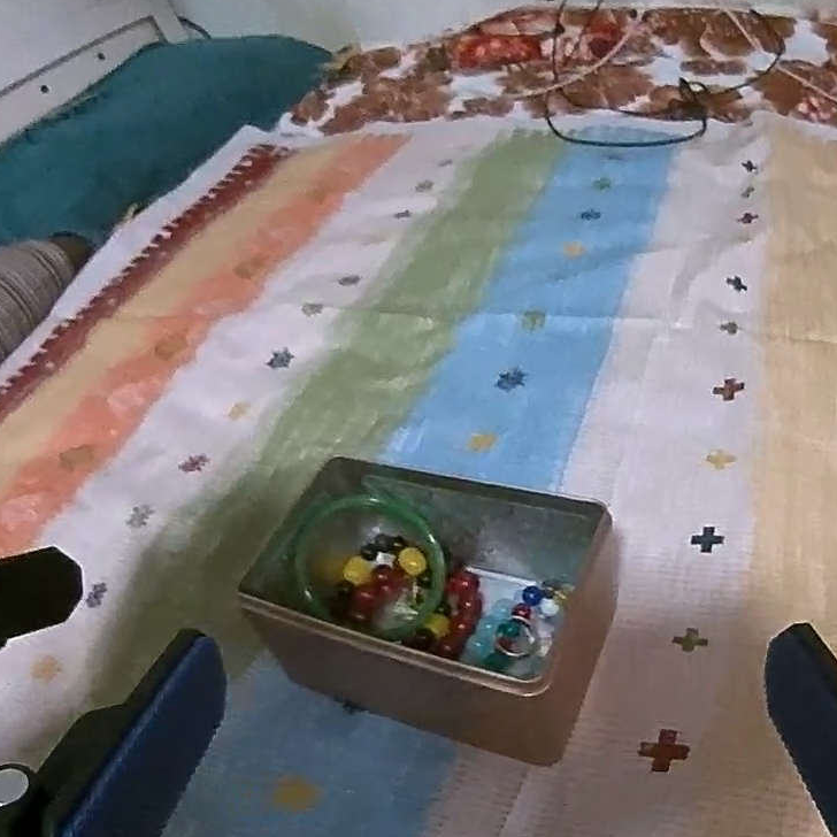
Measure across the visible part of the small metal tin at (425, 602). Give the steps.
Actual span ≈ 11.1 cm
Edges: (388, 715), (466, 479)
Span in the image = √((466 − 388)² + (715 − 479)²) = 249 px
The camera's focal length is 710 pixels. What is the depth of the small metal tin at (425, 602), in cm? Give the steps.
Depth = focal length × actual span ÷ span in the image = 710 × 11.1 ÷ 249 = 31.7 cm
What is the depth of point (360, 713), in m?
0.30
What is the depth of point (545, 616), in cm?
32.9
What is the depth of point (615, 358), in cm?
46.0
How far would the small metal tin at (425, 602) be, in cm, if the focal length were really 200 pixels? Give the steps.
Depth = focal length × actual span ÷ span in the image = 200 × 11.1 ÷ 249 = 8.9 cm
